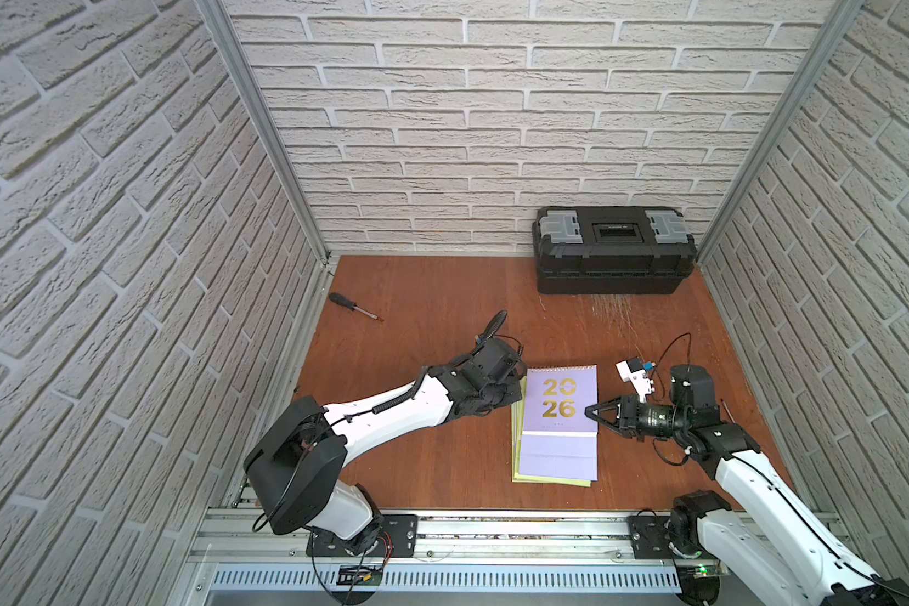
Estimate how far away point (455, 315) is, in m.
1.100
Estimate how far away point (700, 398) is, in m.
0.636
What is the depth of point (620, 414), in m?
0.724
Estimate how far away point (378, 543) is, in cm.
73.7
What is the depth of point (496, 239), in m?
1.235
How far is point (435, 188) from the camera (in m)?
1.098
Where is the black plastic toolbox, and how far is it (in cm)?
(579, 250), 101.5 cm
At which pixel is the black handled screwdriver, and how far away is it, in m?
(336, 297), 1.110 m
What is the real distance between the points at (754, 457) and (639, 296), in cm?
61.7
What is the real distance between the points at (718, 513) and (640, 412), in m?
0.190
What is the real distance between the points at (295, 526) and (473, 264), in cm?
86.7
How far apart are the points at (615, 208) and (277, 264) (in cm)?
92.9
